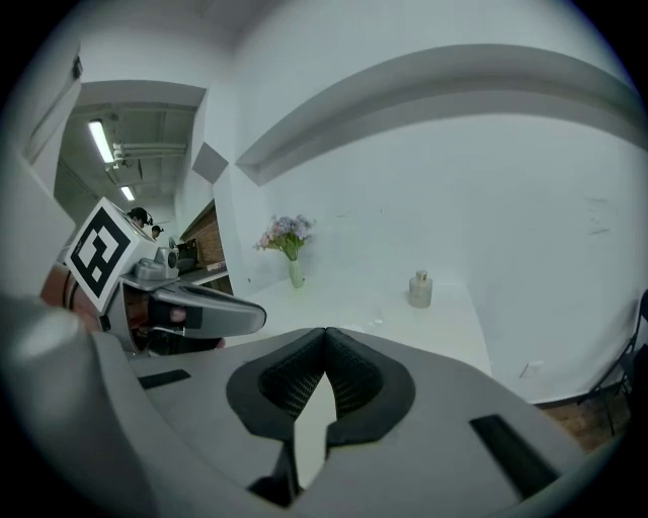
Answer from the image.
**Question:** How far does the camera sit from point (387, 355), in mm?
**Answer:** 72

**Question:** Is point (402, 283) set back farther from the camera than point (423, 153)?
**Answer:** Yes.

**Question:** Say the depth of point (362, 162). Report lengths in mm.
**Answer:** 525

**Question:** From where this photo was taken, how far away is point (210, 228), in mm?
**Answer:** 1874

